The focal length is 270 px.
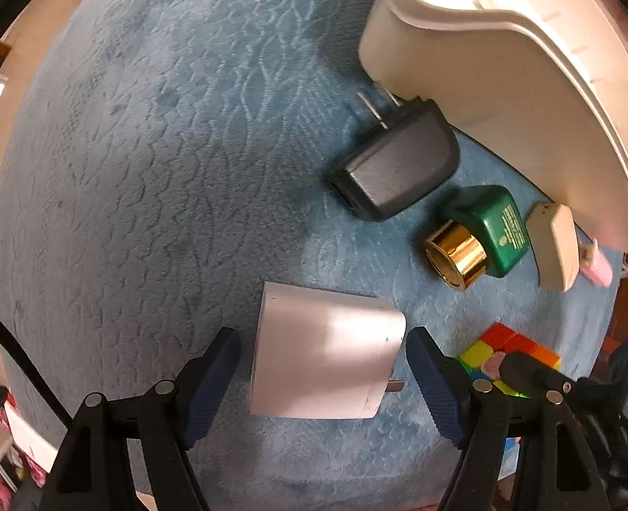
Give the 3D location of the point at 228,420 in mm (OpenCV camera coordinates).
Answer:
(-46, 86, 119)

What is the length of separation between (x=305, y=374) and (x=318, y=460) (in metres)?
0.09

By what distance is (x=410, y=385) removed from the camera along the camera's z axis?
13.5 cm

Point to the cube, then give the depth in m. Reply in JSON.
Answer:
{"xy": [519, 345], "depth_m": 0.112}

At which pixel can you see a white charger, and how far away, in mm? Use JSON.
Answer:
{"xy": [325, 354], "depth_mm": 93}

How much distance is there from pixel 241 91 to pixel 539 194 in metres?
0.20

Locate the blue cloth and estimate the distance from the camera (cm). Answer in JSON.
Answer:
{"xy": [166, 163], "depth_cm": 9.9}

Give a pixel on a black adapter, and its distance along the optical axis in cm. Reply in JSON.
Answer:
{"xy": [396, 168], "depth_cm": 9.5}

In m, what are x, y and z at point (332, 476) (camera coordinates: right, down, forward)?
(0.011, 0.147, 0.137)

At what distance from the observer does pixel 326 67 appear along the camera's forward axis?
0.10m

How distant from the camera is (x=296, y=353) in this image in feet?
0.30

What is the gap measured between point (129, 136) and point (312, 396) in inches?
5.37

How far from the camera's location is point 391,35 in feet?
0.23

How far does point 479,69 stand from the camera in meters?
0.06

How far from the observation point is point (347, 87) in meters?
0.11

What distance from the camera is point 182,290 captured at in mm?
108

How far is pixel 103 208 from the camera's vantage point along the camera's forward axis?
0.314 ft

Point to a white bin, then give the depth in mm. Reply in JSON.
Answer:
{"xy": [519, 79], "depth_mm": 57}

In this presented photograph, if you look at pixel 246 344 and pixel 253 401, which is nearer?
pixel 253 401

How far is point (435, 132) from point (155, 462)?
141 mm
